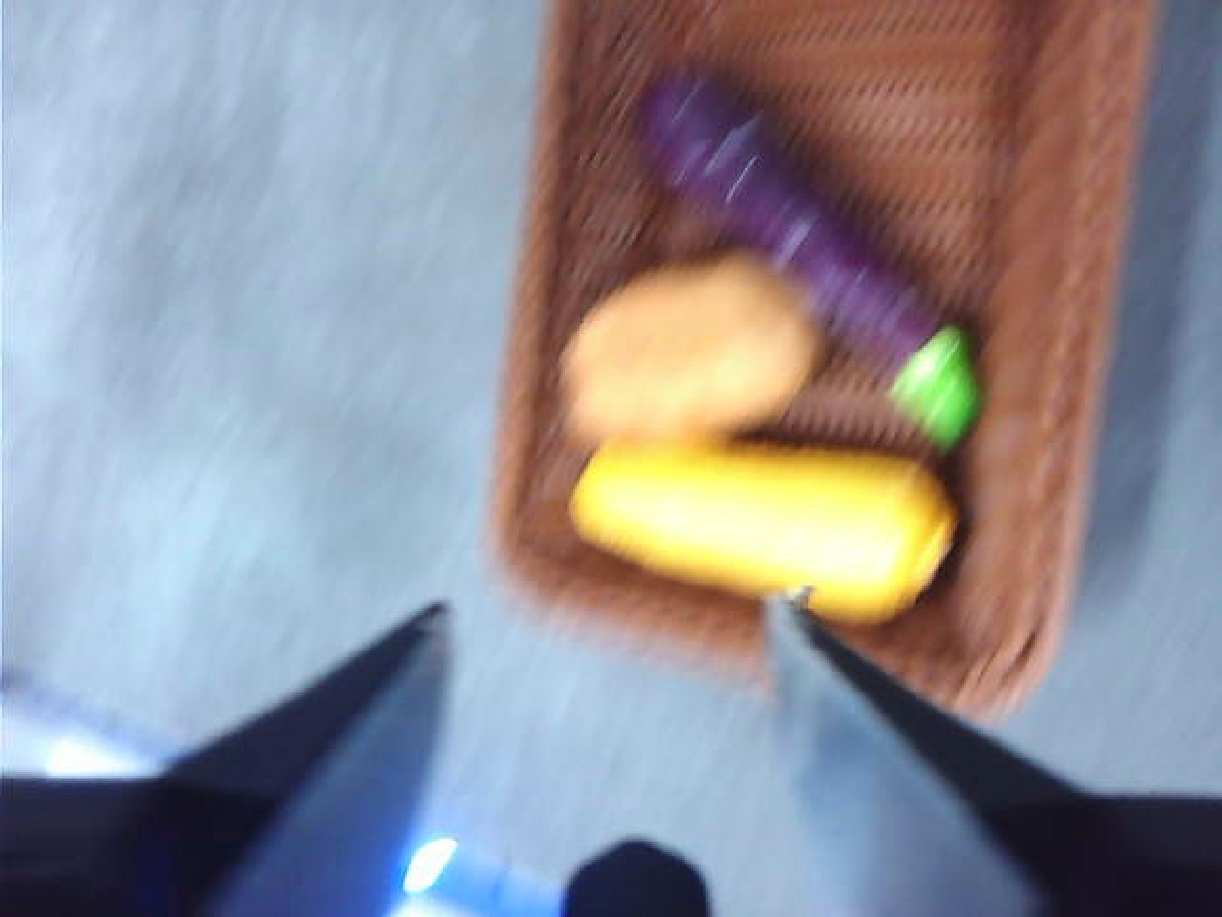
If the items were listed from top to bottom as they appear in the image, would the brown potato come before the yellow corn cob?
yes
If the photo is rotated 90 degrees clockwise, which ends up farther left: the yellow corn cob or the brown potato?
the yellow corn cob
